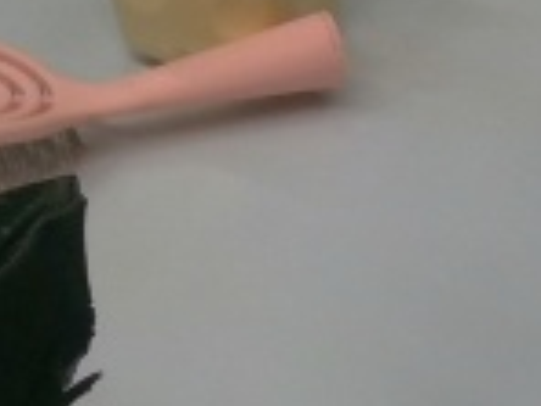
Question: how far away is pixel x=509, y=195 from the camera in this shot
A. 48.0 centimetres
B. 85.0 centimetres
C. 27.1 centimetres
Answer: C. 27.1 centimetres

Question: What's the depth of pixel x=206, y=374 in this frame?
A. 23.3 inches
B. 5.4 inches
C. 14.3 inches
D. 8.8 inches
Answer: D. 8.8 inches

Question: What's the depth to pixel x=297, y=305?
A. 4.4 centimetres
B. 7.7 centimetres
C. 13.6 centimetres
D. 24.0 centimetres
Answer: D. 24.0 centimetres

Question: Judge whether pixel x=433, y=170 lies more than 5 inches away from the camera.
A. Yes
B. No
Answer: A. Yes

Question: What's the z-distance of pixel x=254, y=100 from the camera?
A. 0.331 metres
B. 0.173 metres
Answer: A. 0.331 metres

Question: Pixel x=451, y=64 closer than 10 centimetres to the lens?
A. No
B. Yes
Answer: A. No

